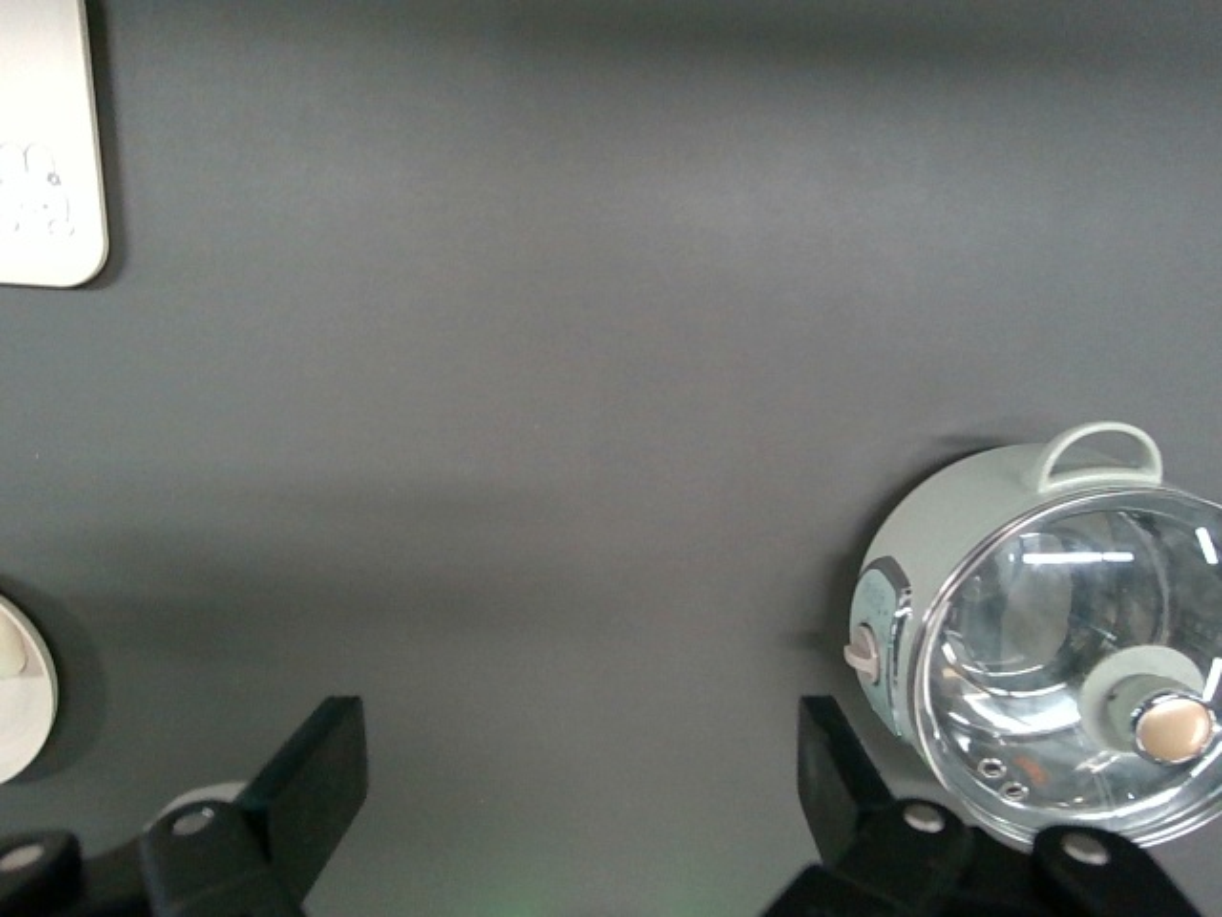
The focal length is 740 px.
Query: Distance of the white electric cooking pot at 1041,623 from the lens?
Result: 538 millimetres
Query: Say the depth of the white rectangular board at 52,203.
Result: 527 millimetres
